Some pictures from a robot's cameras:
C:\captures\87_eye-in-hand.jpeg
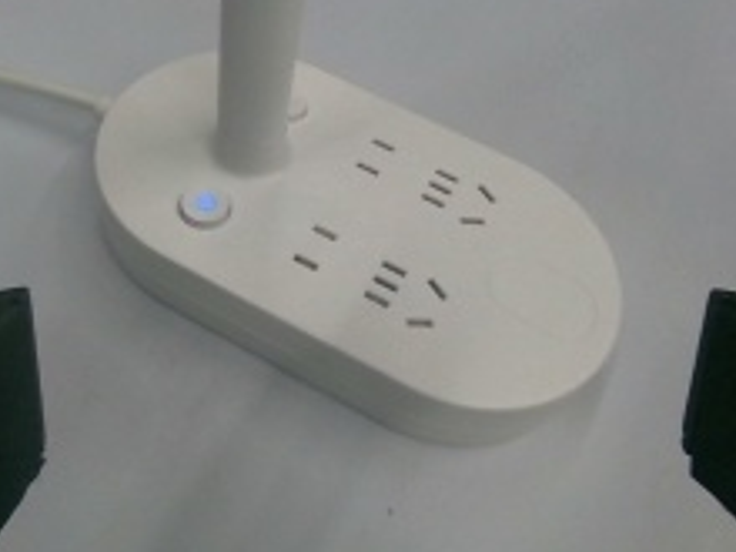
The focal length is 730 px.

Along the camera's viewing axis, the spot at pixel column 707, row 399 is 3.8 in out.
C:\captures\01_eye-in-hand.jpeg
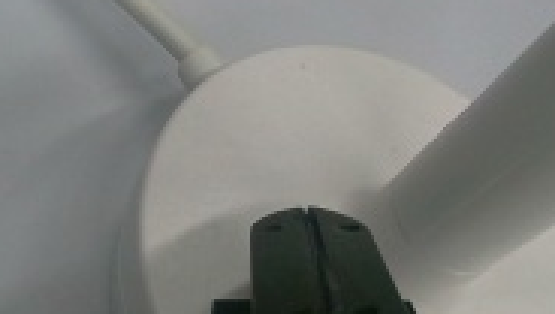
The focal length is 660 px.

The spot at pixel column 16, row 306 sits 4.8 in from the camera.
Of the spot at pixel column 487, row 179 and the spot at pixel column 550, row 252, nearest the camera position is the spot at pixel column 487, row 179.
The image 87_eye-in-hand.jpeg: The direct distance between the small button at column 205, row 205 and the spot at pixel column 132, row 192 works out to 1.0 in.
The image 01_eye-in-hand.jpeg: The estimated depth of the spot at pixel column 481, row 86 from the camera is 8.4 in.
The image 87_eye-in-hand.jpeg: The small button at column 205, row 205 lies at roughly 8.7 in from the camera.
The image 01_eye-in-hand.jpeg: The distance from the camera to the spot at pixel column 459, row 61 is 8.5 in.
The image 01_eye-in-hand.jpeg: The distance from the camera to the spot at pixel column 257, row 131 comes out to 5.0 in.
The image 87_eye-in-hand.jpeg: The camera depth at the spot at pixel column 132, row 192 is 8.7 in.
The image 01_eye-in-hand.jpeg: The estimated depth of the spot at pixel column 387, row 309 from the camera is 3.0 in.
